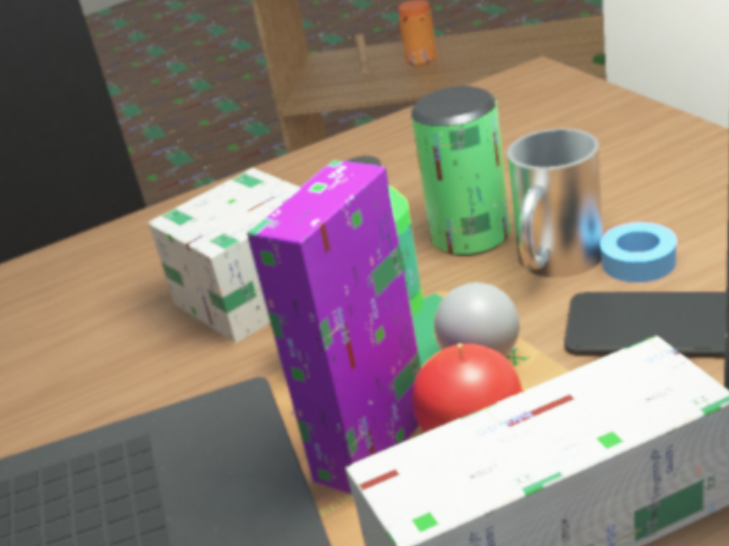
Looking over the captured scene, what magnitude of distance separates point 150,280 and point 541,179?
354mm

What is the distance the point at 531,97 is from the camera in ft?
3.522

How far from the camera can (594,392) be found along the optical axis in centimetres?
55.1

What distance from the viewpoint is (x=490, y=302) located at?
0.675 metres

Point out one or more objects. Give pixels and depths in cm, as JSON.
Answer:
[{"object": "box", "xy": [339, 316], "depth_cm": 56.5}, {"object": "mug", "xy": [557, 201], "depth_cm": 75.0}]

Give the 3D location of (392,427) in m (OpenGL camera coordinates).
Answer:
(0.017, -0.096, -0.635)

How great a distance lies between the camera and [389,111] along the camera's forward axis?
266.7 centimetres

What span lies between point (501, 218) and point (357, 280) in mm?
279

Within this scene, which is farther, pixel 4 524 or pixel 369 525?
pixel 4 524

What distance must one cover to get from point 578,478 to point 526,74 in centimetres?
69.8

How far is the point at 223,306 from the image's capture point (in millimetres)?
767

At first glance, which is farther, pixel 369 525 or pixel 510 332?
pixel 510 332

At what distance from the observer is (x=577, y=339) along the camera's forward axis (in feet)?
2.310

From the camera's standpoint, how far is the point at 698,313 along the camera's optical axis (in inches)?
27.81

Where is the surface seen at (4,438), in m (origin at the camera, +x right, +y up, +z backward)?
(-0.261, -0.119, -0.732)

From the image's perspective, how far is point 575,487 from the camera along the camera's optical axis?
0.509 m

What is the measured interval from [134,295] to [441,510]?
45.2 centimetres
